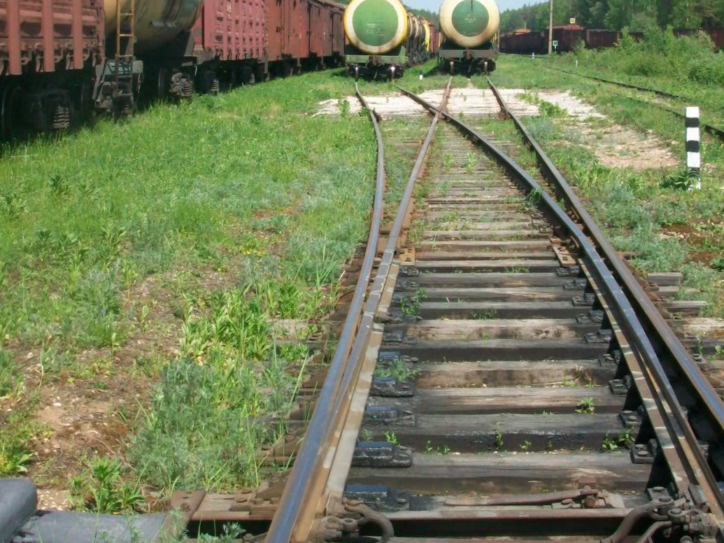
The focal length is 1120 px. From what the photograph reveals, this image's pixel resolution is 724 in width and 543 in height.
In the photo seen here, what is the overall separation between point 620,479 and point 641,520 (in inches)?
16.8

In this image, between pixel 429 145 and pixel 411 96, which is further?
pixel 411 96

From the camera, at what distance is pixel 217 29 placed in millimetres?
22923

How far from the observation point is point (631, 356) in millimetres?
5345

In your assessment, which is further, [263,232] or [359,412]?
[263,232]

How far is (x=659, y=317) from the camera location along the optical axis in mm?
5934

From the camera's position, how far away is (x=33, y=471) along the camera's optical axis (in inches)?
187

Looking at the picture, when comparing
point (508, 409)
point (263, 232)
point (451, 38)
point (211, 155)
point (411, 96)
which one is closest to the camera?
point (508, 409)

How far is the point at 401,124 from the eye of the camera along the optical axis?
19.0 meters

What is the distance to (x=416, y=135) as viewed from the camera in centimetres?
1707

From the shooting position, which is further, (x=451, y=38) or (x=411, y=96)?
(x=451, y=38)

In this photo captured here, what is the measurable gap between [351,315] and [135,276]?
6.81 ft

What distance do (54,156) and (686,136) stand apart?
706 centimetres

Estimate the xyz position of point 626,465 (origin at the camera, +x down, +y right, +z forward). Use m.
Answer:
(0.74, 1.01, 4.29)

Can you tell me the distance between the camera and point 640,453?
434cm

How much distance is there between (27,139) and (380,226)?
645 centimetres

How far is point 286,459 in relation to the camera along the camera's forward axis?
4.51 m

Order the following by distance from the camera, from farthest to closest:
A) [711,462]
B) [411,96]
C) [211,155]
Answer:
[411,96], [211,155], [711,462]

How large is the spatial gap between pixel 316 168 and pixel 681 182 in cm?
425

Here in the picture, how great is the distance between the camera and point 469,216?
9.85 metres

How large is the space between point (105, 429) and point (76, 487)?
69 centimetres

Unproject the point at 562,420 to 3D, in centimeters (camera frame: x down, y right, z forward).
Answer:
(63, 85, 478)

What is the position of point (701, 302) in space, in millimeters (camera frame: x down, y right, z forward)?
(186, 2027, 6636)
